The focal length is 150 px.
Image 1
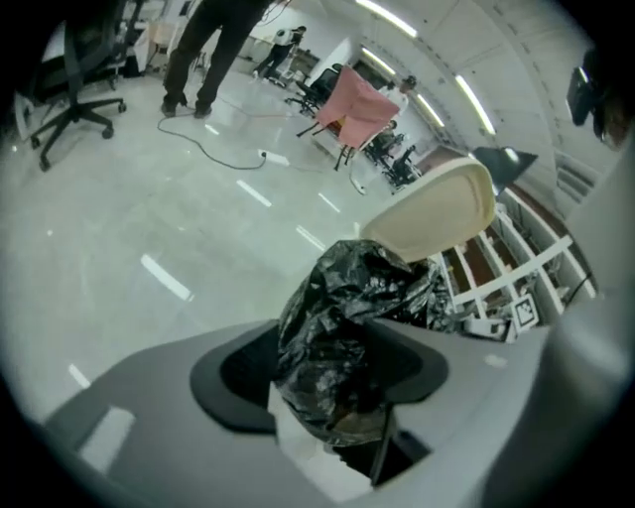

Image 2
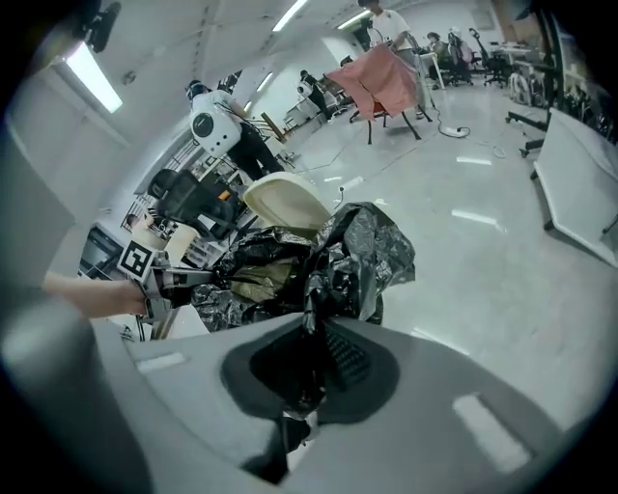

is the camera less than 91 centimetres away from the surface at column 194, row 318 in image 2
Nope.
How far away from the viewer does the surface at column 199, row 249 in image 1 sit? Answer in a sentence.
The z-distance from the camera to the surface at column 199, row 249 in image 1 is 42.2 centimetres.
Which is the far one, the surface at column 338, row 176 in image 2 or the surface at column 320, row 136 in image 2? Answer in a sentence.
Checking the surface at column 338, row 176 in image 2 against the surface at column 320, row 136 in image 2, the farther from the camera turns out to be the surface at column 320, row 136 in image 2.
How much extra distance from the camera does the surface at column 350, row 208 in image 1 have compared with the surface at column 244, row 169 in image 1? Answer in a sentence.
Taking the surface at column 244, row 169 in image 1 as the reference, the surface at column 350, row 208 in image 1 is farther away by 54.2 centimetres.
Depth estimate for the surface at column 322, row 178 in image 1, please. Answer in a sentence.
The range from the camera to the surface at column 322, row 178 in image 1 is 120.3 centimetres.
